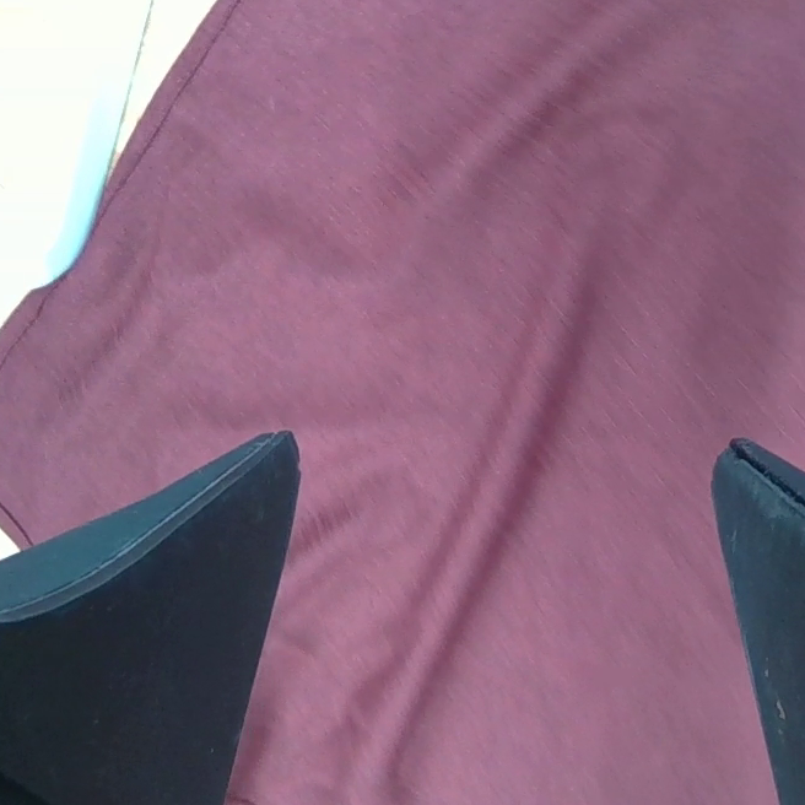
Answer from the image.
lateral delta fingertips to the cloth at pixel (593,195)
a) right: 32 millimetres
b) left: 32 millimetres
a

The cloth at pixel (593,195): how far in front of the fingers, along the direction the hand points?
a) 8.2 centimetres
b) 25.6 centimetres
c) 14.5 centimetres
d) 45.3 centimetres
c

